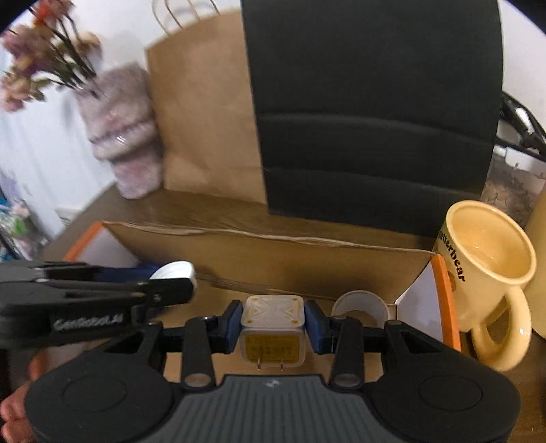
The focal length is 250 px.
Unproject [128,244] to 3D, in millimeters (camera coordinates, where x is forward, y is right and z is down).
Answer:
(258, -167, -1)

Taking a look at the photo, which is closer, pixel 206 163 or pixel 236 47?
pixel 236 47

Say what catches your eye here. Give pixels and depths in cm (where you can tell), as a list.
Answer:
- white-and-yellow plug adapter [272, 329]: 11.9 cm
- small white cap [358, 305]: 19.2 cm
- cream mug [488, 269]

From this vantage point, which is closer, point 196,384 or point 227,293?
point 196,384

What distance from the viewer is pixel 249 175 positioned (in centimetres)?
31.8

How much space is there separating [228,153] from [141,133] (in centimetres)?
16.8

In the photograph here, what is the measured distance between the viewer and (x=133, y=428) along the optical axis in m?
0.034

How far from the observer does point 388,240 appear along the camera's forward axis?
0.267m

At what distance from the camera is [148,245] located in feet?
0.816

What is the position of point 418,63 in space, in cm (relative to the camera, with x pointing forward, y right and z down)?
(14.5, 12.1, -15.3)

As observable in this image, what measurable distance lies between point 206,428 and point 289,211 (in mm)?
283

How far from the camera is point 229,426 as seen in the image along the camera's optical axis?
0.040 meters

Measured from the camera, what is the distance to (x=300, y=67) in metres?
0.190

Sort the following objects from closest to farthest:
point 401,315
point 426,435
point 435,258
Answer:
point 426,435 → point 435,258 → point 401,315

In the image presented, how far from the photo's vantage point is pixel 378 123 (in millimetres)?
200

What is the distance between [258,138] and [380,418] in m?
0.269

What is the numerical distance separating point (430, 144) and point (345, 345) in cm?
21.0

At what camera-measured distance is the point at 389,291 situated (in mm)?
190
